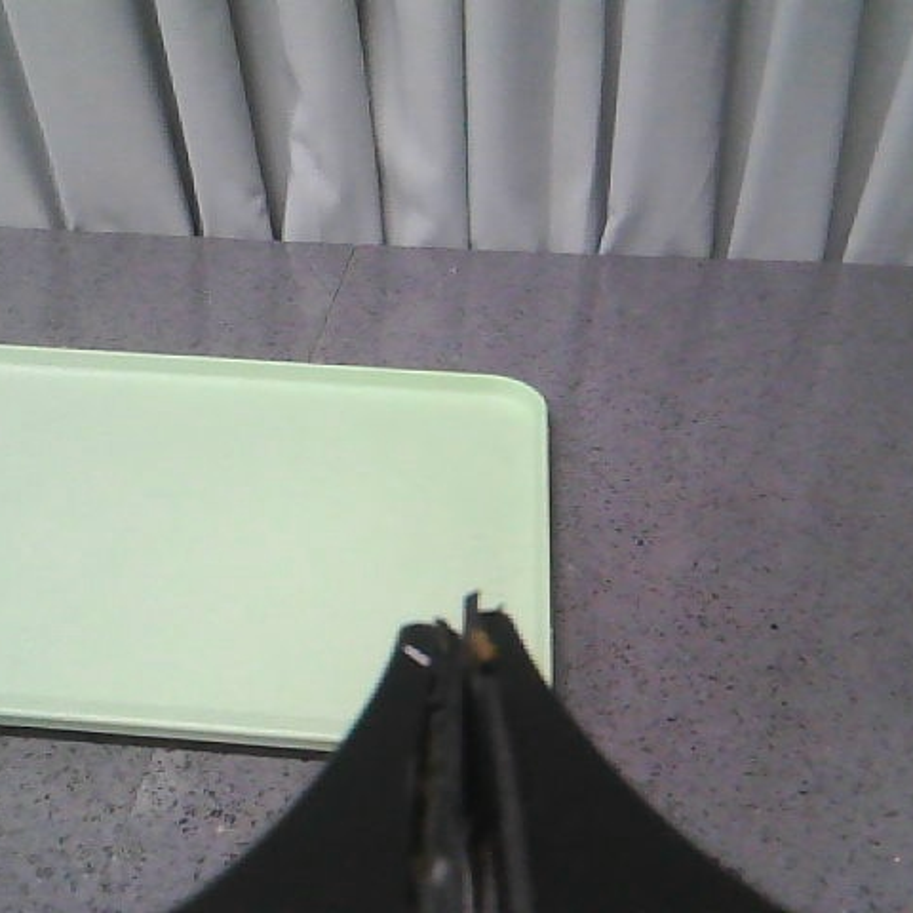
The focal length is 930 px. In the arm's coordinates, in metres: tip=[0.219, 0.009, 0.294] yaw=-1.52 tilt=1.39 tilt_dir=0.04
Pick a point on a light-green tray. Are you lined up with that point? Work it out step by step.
Light-green tray: at (170, 546)
Spot straight below the gripper: below the image
Gap right in the image ≈ -0.127 m
Gap up in the image ≈ 0.252 m
Image right, in the arm's axes = (cos(yaw), sin(yaw)) = (cos(-1.52), sin(-1.52)) = (0.051, -0.999)
Image up, in the arm's axes = (-sin(yaw), cos(yaw)) = (0.999, 0.051)
Move = gap right × image right + gap up × image up = -0.127 × (0.051, -0.999) + 0.252 × (0.999, 0.051) = (0.245, 0.140) m
Goal = tip + move = (0.219, 0.009) + (0.245, 0.140) = (0.464, 0.149) m
Length of the move = √(0.245² + 0.140²) = 0.282 m
Lined up (within 0.02 m)? 0.282 ≥ 0.02, so no
